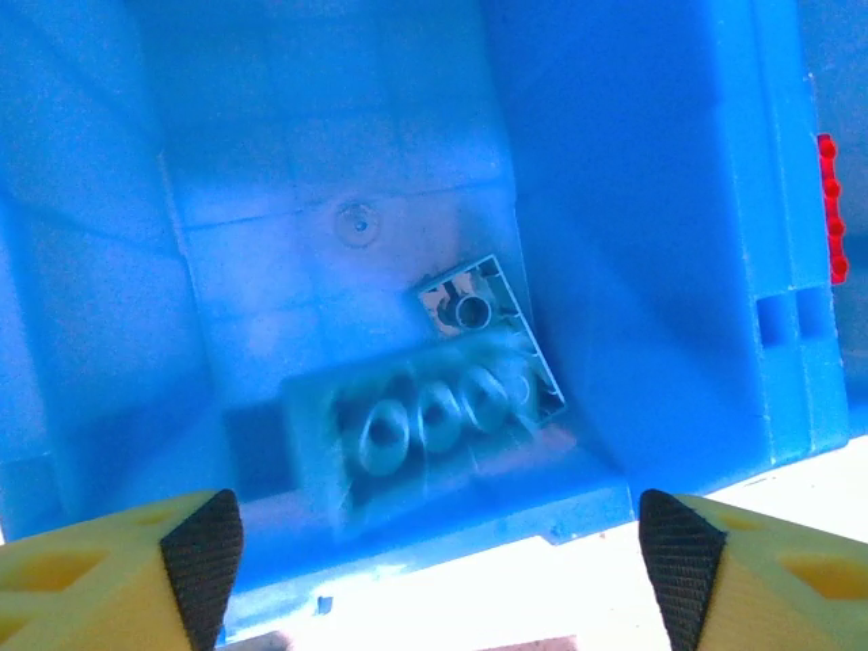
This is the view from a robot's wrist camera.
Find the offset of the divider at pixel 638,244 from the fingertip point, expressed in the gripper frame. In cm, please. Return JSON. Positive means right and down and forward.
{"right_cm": 5.1, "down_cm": -2.9, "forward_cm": 6.6}

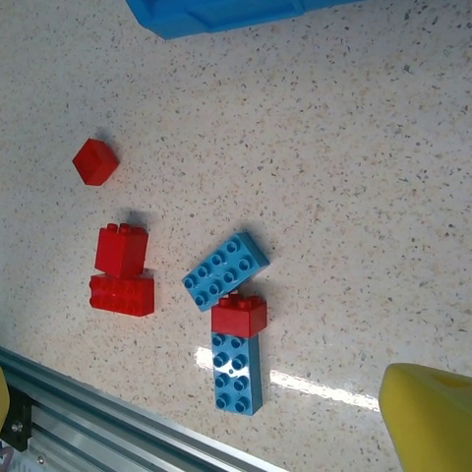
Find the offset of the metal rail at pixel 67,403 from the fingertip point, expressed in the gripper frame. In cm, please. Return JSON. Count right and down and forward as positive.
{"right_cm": -13.8, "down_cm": 28.9, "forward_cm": 24.1}

